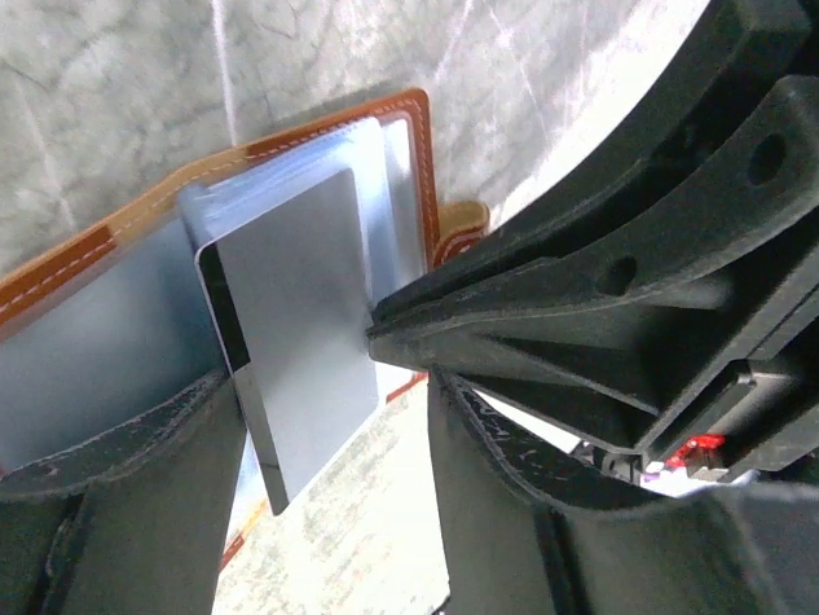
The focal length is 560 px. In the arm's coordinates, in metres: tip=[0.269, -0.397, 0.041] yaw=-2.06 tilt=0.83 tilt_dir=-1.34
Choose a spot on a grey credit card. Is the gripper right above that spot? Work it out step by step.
Grey credit card: pixel (300, 330)
Spot straight below the gripper: (319, 360)
Gap right in the picture ≈ -0.006 m
Gap up in the picture ≈ 0.011 m
Picture right, in the arm's axes = (cos(yaw), sin(yaw)) = (cos(-2.06), sin(-2.06)) = (-0.470, -0.883)
Picture up, in the arm's axes = (-sin(yaw), cos(yaw)) = (0.883, -0.470)
Move = gap right · picture right + gap up · picture up = -0.006 · (-0.470, -0.883) + 0.011 · (0.883, -0.470) = (0.013, 0.000) m
New position = tip + move = (0.269, -0.397) + (0.013, 0.000) = (0.282, -0.397) m
Distance to move = √(0.013² + 0.000²) = 0.013 m
Lined up (within 0.02 m)? 0.013 < 0.02, so yes
